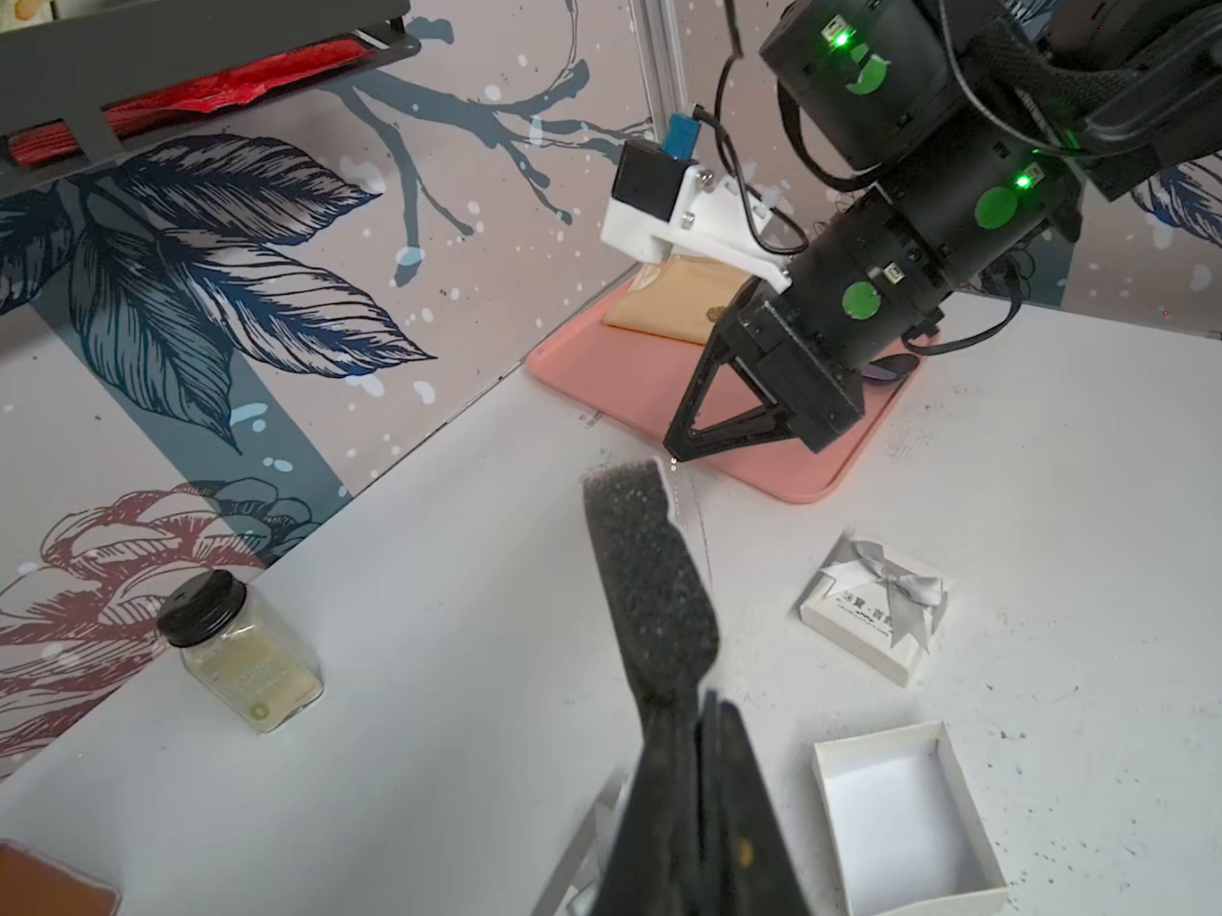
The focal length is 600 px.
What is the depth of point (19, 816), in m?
0.390
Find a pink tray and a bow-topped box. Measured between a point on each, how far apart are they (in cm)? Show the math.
Pink tray: at (602, 365), depth ~ 66.1 cm
Bow-topped box: at (877, 600), depth ~ 38.6 cm
Gap across the image ~ 26.3 cm
Depth gap = 66.1 - 38.6 = 27.5 cm
Straight-line distance = sqrt(gap across the image**2 + depth gap**2) = sqrt(26.3**2 + 27.5**2) = 38.1 cm
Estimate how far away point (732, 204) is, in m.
0.269
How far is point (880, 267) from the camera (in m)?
0.246
